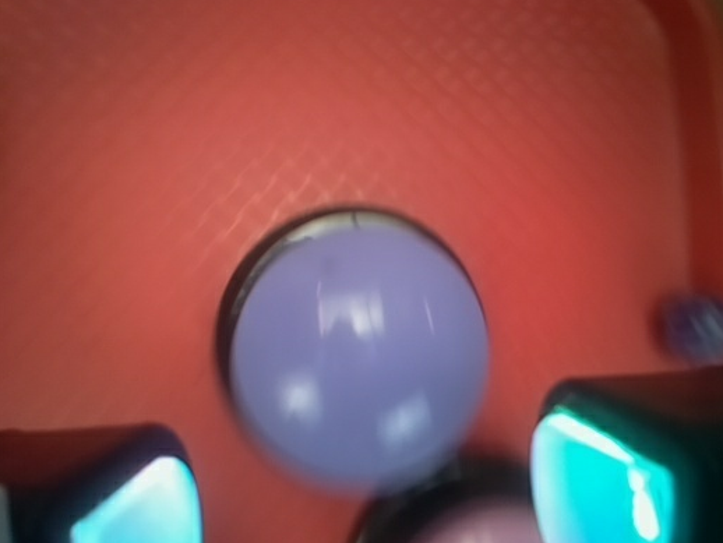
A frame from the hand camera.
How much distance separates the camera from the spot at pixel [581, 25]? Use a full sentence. The z-distance from the camera to the spot at pixel [581, 25] is 7 inches.
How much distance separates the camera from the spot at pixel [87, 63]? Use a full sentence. The z-distance from the camera to the spot at pixel [87, 63] is 6 inches.
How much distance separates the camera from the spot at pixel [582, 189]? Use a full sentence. The z-distance from the camera to the spot at pixel [582, 189] is 7 inches.
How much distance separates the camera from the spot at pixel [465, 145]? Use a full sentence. The z-distance from the camera to the spot at pixel [465, 145] is 6 inches.
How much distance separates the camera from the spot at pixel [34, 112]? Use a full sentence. The z-distance from the camera to the spot at pixel [34, 112] is 6 inches.
